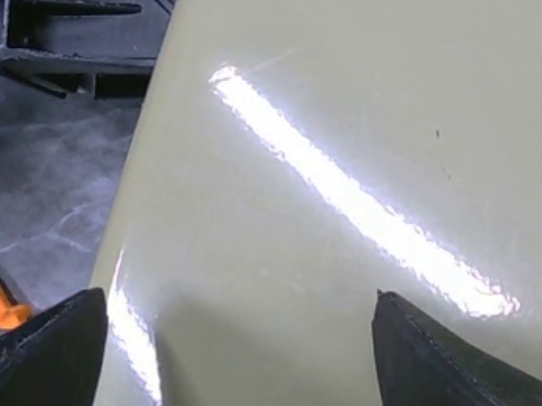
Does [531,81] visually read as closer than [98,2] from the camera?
Yes

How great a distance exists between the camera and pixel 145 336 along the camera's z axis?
16.6 cm

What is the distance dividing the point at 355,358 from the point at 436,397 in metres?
0.056

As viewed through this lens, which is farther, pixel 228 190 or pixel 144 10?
pixel 144 10

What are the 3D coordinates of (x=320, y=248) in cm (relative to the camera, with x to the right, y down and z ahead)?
(1.3, 1.2, 16.0)

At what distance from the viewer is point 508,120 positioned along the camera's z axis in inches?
6.13

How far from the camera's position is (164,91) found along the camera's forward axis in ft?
0.599

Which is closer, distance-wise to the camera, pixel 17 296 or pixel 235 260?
pixel 235 260

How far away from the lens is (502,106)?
15.7cm

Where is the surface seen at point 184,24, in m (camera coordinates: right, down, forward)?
(-0.026, -0.054, 0.186)

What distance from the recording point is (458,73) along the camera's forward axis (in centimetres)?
16.2

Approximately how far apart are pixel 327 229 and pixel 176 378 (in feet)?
0.185

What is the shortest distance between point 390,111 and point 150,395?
0.099 m

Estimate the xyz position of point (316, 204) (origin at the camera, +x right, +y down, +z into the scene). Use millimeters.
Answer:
(12, 1, 163)

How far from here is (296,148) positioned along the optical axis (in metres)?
0.168

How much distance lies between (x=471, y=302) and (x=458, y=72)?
60 mm

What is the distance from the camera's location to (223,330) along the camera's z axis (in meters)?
0.161

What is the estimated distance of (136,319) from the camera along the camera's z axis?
0.167m

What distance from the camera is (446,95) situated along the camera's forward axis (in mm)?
161

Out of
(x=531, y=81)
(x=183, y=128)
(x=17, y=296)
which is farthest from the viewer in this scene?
(x=17, y=296)

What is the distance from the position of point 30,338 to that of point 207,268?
65 millimetres

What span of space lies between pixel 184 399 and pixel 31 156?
27.3 cm

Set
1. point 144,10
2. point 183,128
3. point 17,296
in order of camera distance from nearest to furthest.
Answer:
point 183,128
point 144,10
point 17,296
